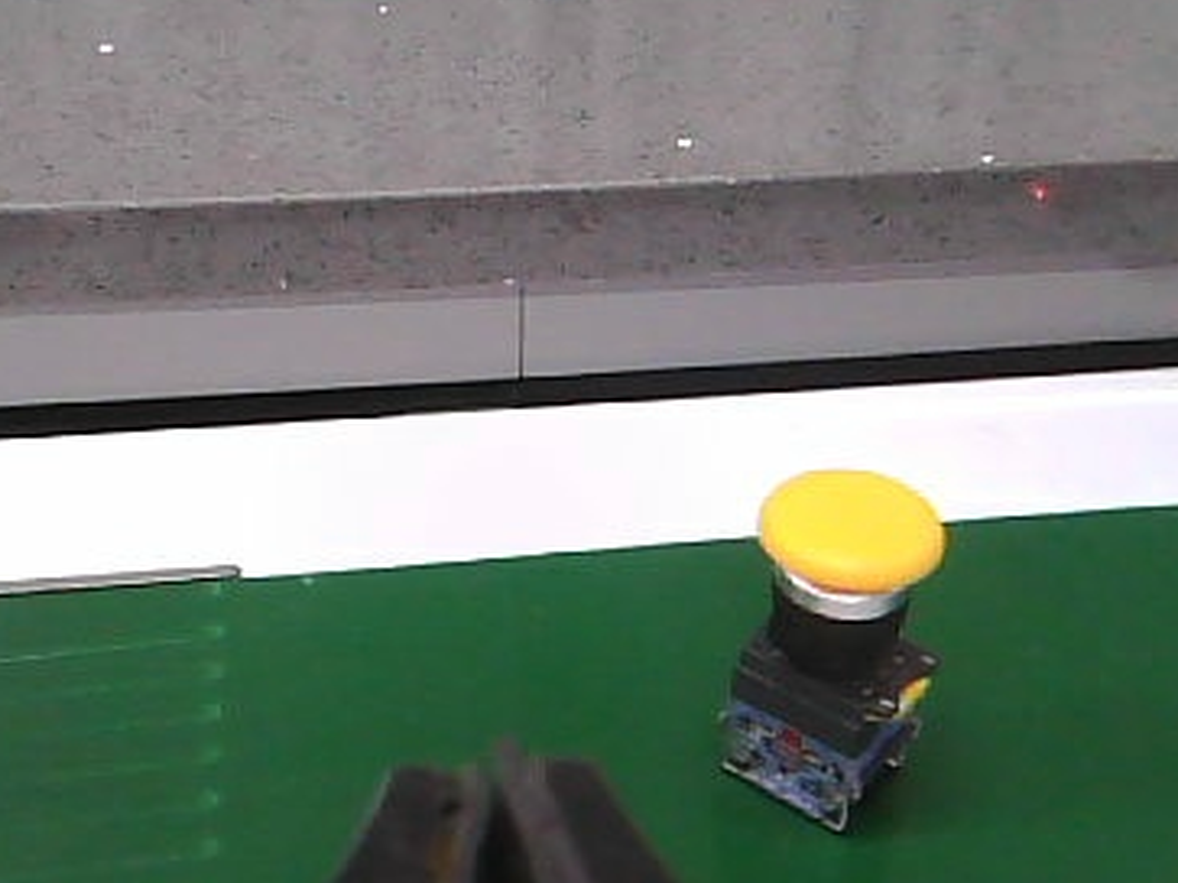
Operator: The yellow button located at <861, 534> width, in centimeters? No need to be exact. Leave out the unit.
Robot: 4
